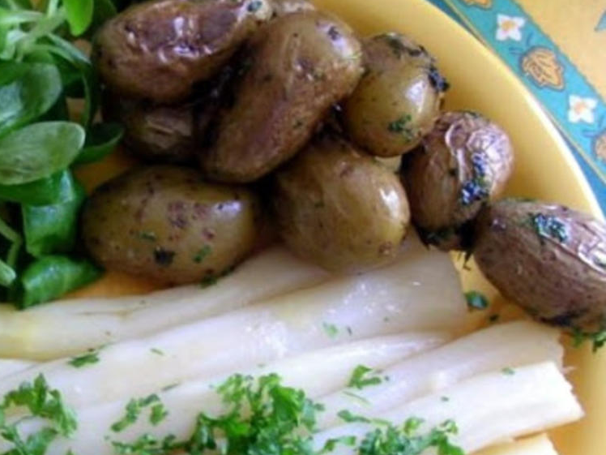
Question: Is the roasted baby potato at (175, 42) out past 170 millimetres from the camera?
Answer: Yes

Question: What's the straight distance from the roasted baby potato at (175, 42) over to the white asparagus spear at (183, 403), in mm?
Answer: Around 92 millimetres

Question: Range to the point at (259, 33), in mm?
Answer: Around 419 millimetres

